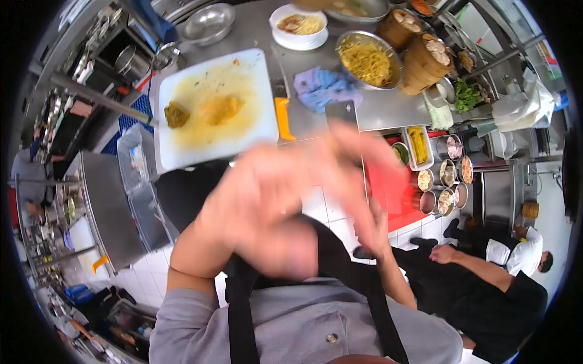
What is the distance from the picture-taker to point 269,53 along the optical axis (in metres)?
0.537

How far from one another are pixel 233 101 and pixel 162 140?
0.899 feet

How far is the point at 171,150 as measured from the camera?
487 mm

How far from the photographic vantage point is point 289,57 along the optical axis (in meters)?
0.545

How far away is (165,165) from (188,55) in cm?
43.4

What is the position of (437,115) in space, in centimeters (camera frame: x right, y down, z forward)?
(57.2, -23.0, 55.3)

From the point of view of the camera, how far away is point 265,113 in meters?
0.509

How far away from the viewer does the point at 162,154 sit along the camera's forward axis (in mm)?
491

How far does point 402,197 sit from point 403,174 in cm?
12.3

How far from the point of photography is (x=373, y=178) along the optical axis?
86.4cm

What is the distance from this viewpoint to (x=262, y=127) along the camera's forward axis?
51.2cm

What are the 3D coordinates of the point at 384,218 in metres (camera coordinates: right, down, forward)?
(0.194, 0.098, 0.361)

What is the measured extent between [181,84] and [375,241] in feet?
2.402

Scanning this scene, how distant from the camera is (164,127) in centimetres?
48.9

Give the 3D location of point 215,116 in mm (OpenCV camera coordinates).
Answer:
(-229, -166, 492)

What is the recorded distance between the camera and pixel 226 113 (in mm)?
493
